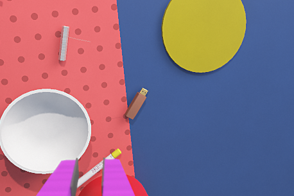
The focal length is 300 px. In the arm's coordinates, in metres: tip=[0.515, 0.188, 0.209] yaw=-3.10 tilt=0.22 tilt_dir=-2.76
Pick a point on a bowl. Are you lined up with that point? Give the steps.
Bowl: pixel (43, 130)
Going straight down, the gripper lands at: (63, 63)
Offset right in the picture ≈ -0.025 m
Offset up in the picture ≈ -0.073 m
Picture right, in the arm's axes = (cos(yaw), sin(yaw)) = (cos(-3.10), sin(-3.10)) = (-0.999, -0.042)
Picture up, in the arm's axes = (-sin(yaw), cos(yaw)) = (0.042, -0.999)
Move = offset right × picture right + offset up × picture up = -0.025 × (-0.999, -0.042) + (-0.073) × (0.042, -0.999) = (0.022, 0.074) m
Goal = tip + move = (0.515, 0.188) + (0.022, 0.074) = (0.537, 0.262) m
Distance to move = √(0.022² + 0.074²) = 0.077 m
Lined up (within 0.02 m)? 0.077 ≥ 0.02, so no
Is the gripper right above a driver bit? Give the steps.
Driver bit: pixel (63, 43)
Going straight down, the gripper lands at: (63, 63)
Offset right in the picture ≈ 0.002 m
Offset up in the picture ≈ 0.022 m
Picture right, in the arm's axes = (cos(yaw), sin(yaw)) = (cos(-3.10), sin(-3.10)) = (-0.999, -0.042)
Picture up, in the arm's axes = (-sin(yaw), cos(yaw)) = (0.042, -0.999)
Move = offset right × picture right + offset up × picture up = 0.002 × (-0.999, -0.042) + 0.022 × (0.042, -0.999) = (-0.001, -0.022) m
Goal = tip + move = (0.515, 0.188) + (-0.001, -0.022) = (0.514, 0.166) m
Distance to move = √((-0.001)² + (-0.022)²) = 0.022 m
Lined up (within 0.02 m)? 0.022 ≥ 0.02, so no
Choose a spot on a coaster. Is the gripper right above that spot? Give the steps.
Coaster: pixel (203, 25)
Going straight down, the gripper lands at: (63, 63)
Offset right in the picture ≈ 0.162 m
Offset up in the picture ≈ 0.035 m
Picture right, in the arm's axes = (cos(yaw), sin(yaw)) = (cos(-3.10), sin(-3.10)) = (-0.999, -0.042)
Picture up, in the arm's axes = (-sin(yaw), cos(yaw)) = (0.042, -0.999)
Move = offset right × picture right + offset up × picture up = 0.162 × (-0.999, -0.042) + 0.035 × (0.042, -0.999) = (-0.160, -0.042) m
Goal = tip + move = (0.515, 0.188) + (-0.160, -0.042) = (0.355, 0.146) m
Distance to move = √((-0.160)² + (-0.042)²) = 0.165 m
Lined up (within 0.02 m)? 0.165 ≥ 0.02, so no
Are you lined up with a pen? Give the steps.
Pen: pixel (97, 167)
Going straight down, the gripper lands at: (63, 63)
Offset right in the picture ≈ 0.032 m
Offset up in the picture ≈ -0.125 m
Picture right, in the arm's axes = (cos(yaw), sin(yaw)) = (cos(-3.10), sin(-3.10)) = (-0.999, -0.042)
Picture up, in the arm's axes = (-sin(yaw), cos(yaw)) = (0.042, -0.999)
Move = offset right × picture right + offset up × picture up = 0.032 × (-0.999, -0.042) + (-0.125) × (0.042, -0.999) = (-0.037, 0.124) m
Goal = tip + move = (0.515, 0.188) + (-0.037, 0.124) = (0.478, 0.312) m
Distance to move = √((-0.037)² + 0.124²) = 0.129 m
Lined up (within 0.02 m)? 0.129 ≥ 0.02, so no
